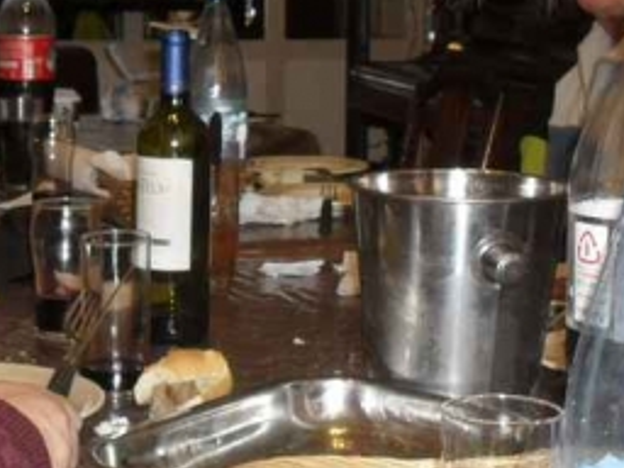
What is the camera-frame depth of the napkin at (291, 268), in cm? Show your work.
Edge pixels: (258, 270), (324, 267)
Physical size across the view ~ 8.9 cm
Size in pixels = sqrt((324 - 258)**2 + (270 - 267)**2) = 66 px
Focal length ~ 1630 px
Distance = focal length * physical size / size in pixels = 1630 * 8.9 / 66 = 219.8 cm
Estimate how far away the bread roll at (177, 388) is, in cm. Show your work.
Edge pixels: (134, 397), (229, 362)
Physical size across the view ~ 9.2 cm
Size in pixels = sqrt((229 - 134)**2 + (397 - 362)**2) = 101 px
Distance = focal length * physical size / size in pixels = 1630 * 9.2 / 101 = 148.5 cm
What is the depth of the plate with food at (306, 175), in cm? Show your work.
Edge pixels: (246, 169), (368, 169)
Physical size across the view ~ 21.6 cm
Size in pixels = 368 - 246 = 122 px
Distance = focal length * physical size / size in pixels = 1630 * 21.6 / 122 = 288.6 cm
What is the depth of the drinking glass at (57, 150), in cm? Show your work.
Edge pixels: (59, 93), (46, 194)
Physical size across the view ~ 17.1 cm
Size in pixels = sqrt((59 - 46)**2 + (194 - 93)**2) = 102 px
Distance = focal length * physical size / size in pixels = 1630 * 17.1 / 102 = 273.3 cm
